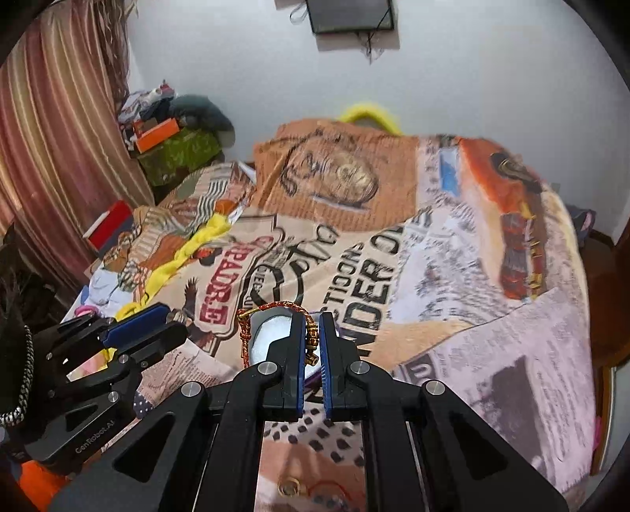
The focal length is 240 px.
Q: Camera distance of point 311,171 in mm?
A: 495 millimeters
Q: What's the depth to point 351,379 in mm?
A: 75 millimeters
Q: What's the depth of point 163,258 in this frame in mm?
A: 657 millimeters
Q: Figure out whether point 326,121 or point 465,237 is nearer the camera.
A: point 465,237
Q: Depth estimate for point 321,212, please. I need it in mm.
A: 470 millimeters
Q: Give an estimate of the distance between point 481,118 and point 321,212. I need it in mm.
A: 1118 millimeters
